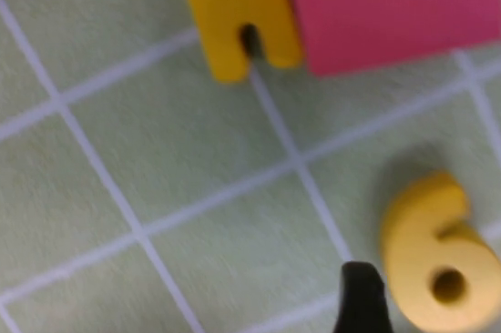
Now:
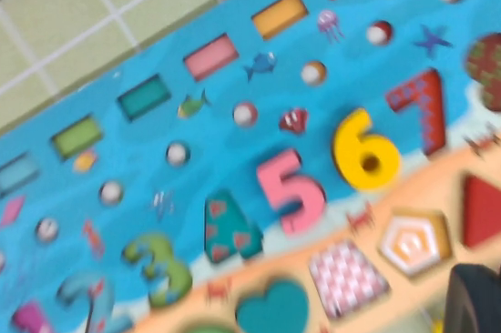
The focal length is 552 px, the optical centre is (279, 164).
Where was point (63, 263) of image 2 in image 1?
out of view
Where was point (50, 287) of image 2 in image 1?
out of view
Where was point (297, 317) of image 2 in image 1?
out of view
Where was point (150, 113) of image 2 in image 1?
out of view
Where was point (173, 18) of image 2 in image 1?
out of view
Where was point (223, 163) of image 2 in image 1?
out of view
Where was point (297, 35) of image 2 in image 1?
out of view
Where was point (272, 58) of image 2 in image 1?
out of view
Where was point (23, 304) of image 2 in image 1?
out of view
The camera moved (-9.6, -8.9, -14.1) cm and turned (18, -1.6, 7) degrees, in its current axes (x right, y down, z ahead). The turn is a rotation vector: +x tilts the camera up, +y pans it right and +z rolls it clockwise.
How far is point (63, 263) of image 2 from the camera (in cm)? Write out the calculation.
Match in image 1: out of view, so can't triangulate
Estimated depth ≈ 30.1 cm
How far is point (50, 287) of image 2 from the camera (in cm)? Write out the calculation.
Match in image 1: out of view, so can't triangulate
Estimated depth ≈ 30.0 cm
